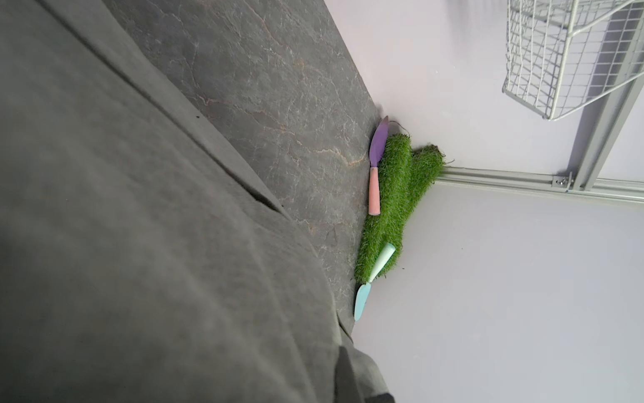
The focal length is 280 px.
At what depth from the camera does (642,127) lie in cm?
47.5

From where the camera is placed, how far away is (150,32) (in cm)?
25.9

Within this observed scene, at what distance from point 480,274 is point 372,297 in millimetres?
274

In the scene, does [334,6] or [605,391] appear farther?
[605,391]

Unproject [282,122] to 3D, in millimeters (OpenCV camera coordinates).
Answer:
(-59, -108, 412)

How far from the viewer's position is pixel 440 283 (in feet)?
2.399

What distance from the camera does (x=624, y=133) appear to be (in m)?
0.497

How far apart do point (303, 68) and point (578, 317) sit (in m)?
0.705

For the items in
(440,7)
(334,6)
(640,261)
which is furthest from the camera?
(640,261)

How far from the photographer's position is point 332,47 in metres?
0.479

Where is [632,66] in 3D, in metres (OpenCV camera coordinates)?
(0.395, -0.161, 0.376)

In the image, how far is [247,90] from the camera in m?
0.355

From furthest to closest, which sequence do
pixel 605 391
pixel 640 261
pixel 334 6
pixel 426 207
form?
pixel 426 207, pixel 640 261, pixel 605 391, pixel 334 6

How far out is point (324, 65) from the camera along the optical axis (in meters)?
0.471

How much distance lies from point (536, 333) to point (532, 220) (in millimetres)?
236

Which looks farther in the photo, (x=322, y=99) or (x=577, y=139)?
(x=577, y=139)

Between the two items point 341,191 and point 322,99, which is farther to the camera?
point 341,191

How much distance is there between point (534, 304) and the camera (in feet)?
2.069

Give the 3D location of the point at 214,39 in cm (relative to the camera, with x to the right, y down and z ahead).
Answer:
(-12.1, -16.8, 31.0)

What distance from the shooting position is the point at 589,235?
628 mm

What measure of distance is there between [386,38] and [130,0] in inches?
15.39

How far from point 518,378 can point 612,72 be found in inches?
21.55

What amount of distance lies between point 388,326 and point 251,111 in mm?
632
